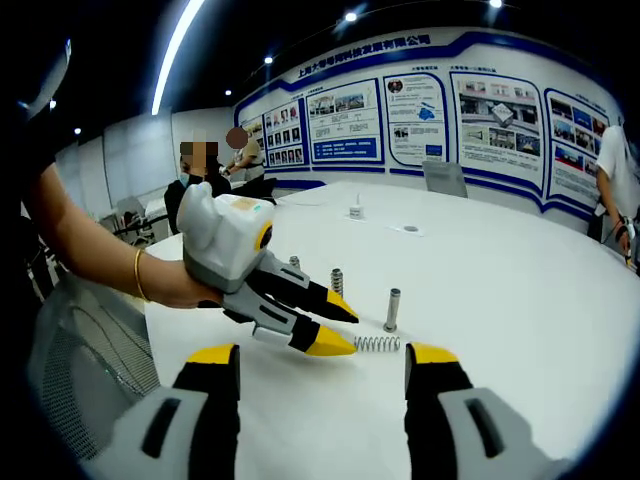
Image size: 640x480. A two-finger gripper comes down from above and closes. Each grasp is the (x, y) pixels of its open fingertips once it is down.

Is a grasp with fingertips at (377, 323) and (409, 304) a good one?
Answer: Yes

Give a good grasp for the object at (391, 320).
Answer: [[371, 304], [414, 318]]

